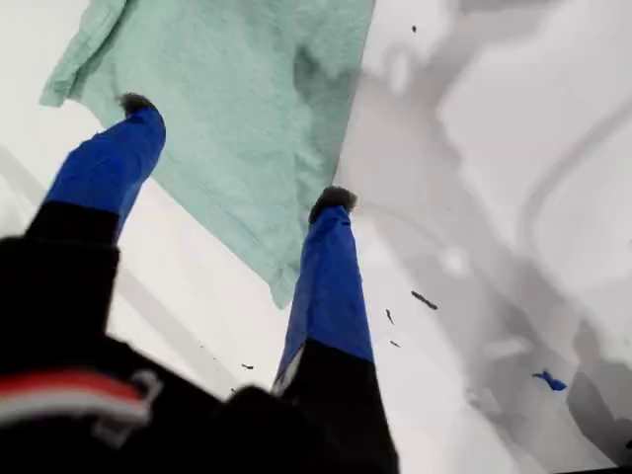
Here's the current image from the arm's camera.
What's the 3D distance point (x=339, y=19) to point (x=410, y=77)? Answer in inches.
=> Roughly 1.7 in.
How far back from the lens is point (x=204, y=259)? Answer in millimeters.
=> Roughly 337 mm.
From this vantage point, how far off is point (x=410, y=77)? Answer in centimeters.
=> Roughly 22.4 cm.
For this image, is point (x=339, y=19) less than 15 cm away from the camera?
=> No.
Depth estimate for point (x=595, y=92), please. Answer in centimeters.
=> Roughly 19.3 cm.
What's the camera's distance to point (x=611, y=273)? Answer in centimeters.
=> Roughly 21.1 cm.
